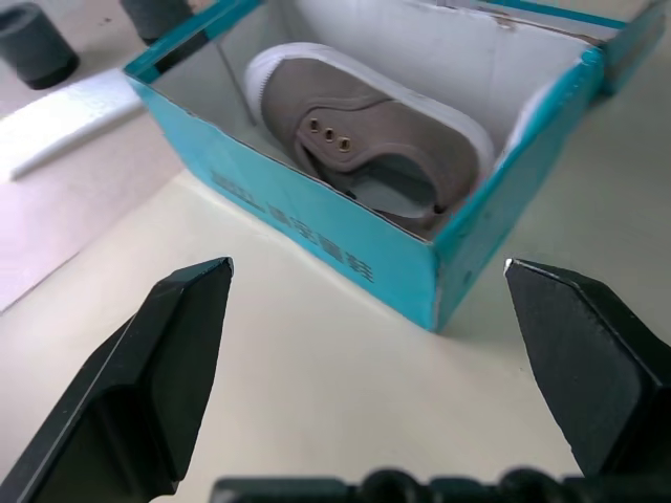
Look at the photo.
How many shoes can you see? One shoe
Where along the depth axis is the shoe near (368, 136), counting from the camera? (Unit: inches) The camera sees the shoe near (368, 136) at a depth of 8.6 inches.
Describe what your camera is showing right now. Between two black gripper fingers, a blue box holding a grey-brown shoe with a white sole sits on a pale surface, with a white object and dark cylindrical items at the upper left.
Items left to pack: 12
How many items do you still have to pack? 12 items
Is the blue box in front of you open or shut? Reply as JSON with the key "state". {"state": "open"}
